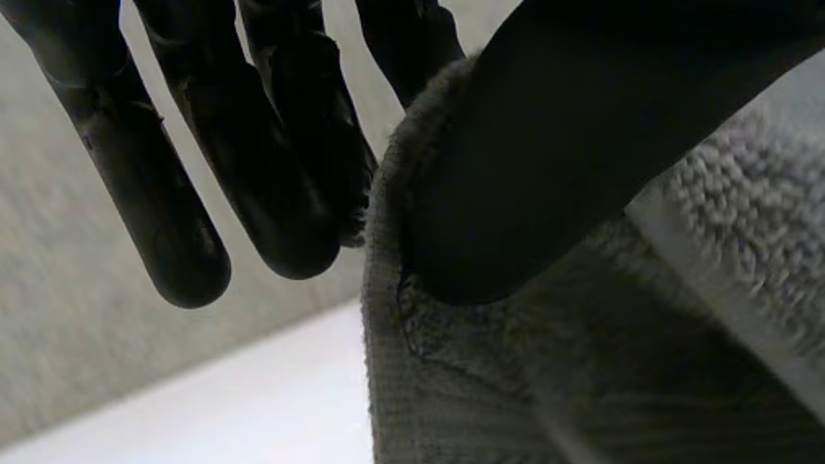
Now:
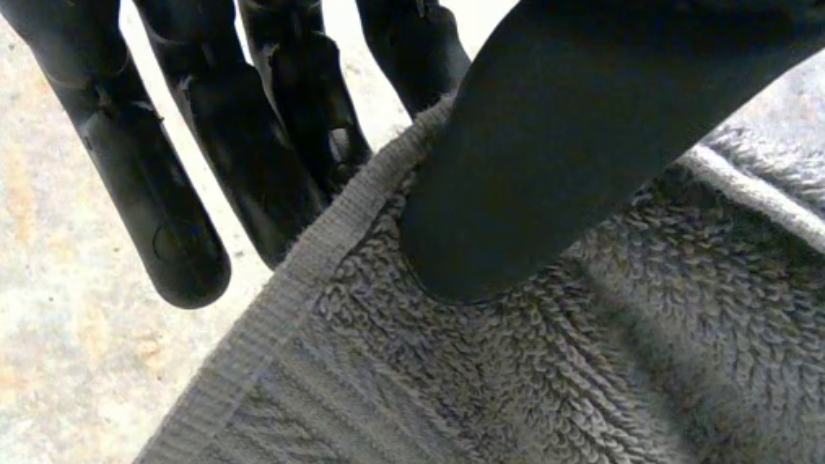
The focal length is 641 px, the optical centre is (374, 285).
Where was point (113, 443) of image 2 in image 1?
out of view
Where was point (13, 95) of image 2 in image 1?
out of view
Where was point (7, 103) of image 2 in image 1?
out of view
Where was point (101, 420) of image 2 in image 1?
out of view
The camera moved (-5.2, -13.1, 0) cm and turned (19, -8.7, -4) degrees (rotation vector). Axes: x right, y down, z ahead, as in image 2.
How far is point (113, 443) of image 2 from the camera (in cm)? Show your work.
Same point in image 1: out of view, so can't triangulate
Depth: about 65.8 cm
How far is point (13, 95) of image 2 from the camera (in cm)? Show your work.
Same point in image 1: out of view, so can't triangulate
Depth: about 69.4 cm
